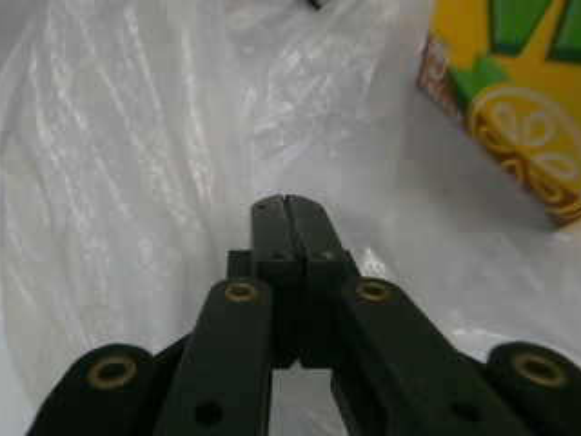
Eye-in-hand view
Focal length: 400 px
How far into the scene is the point at (42, 138), counting from the camera?
Answer:
That's 15 centimeters.
Which is farther away in this picture, the point at (26, 122) or the point at (449, 277)?
Answer:
Looks like the point at (26, 122).
please estimate depth for the point at (40, 89)
Answer:
Depth: 16 centimeters.
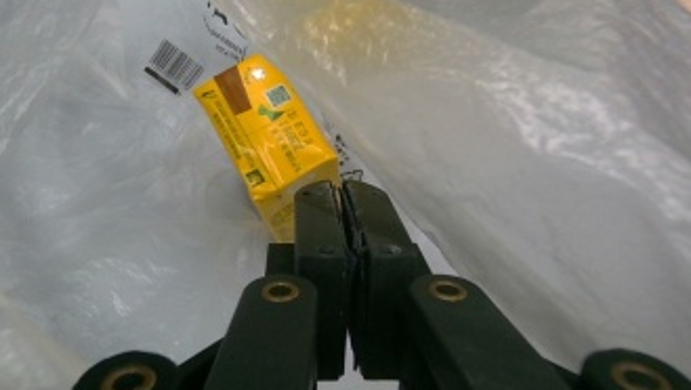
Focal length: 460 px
How far into the scene is the point at (101, 122), counting from the camera?
Answer:
That's 32 centimeters.
Which is farther away in this picture, the point at (150, 22) or the point at (519, 265)?
Answer:
Looks like the point at (150, 22).
please estimate depth for the point at (561, 87)
Answer:
Depth: 32 centimeters.
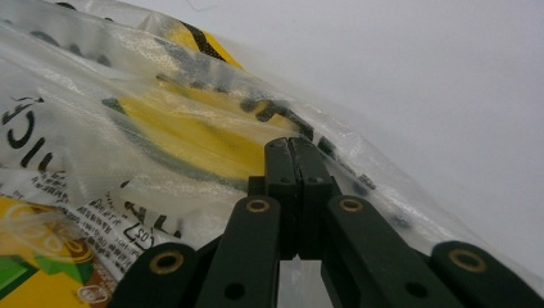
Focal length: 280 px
How far into the scene is the point at (403, 208), counting from the camera?
Answer:
That's 10 centimeters.
Which is farther away in this picture, the point at (308, 16) or the point at (121, 94)?
Answer:
Looks like the point at (308, 16).
please estimate depth for the point at (440, 125)
Answer:
Depth: 13 centimeters.
